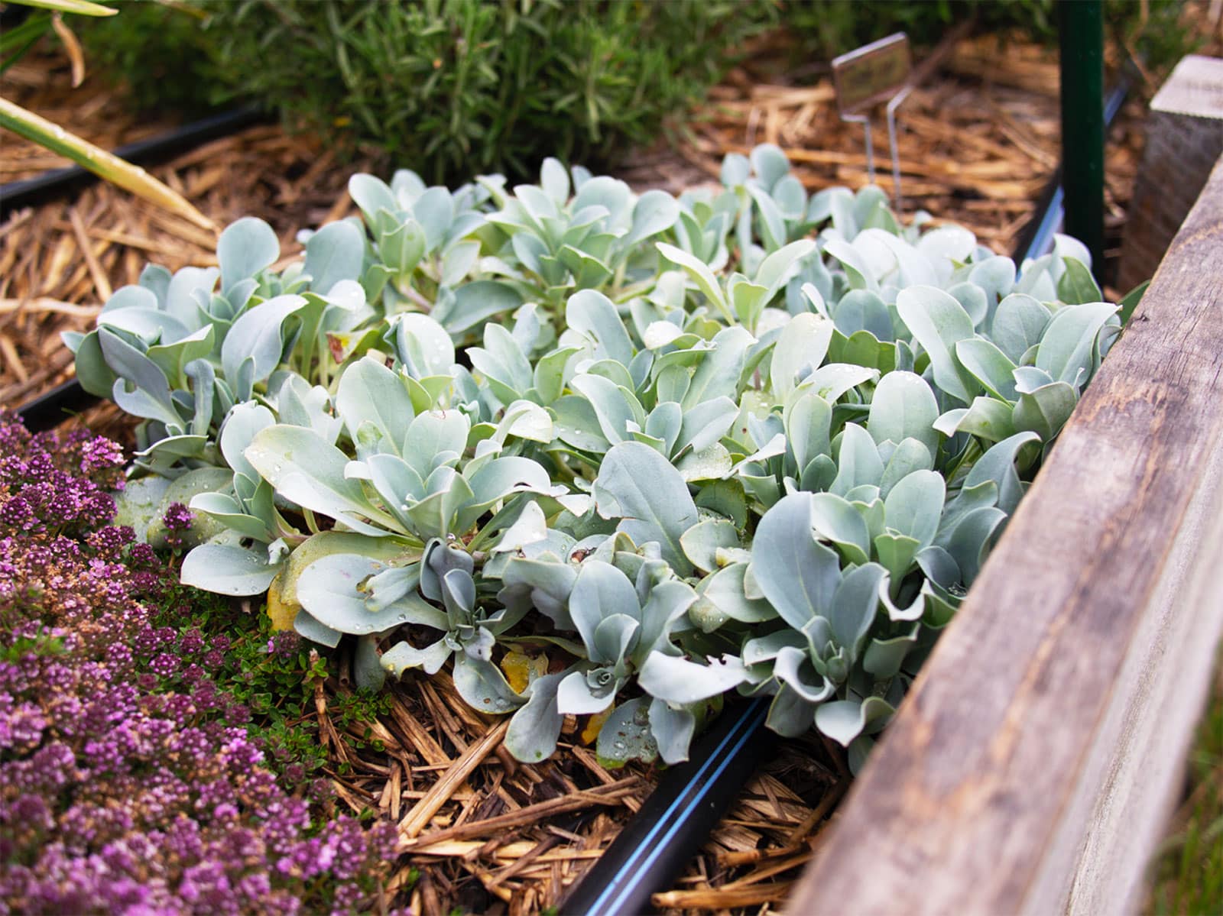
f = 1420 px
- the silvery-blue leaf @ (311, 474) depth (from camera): 46.7 cm
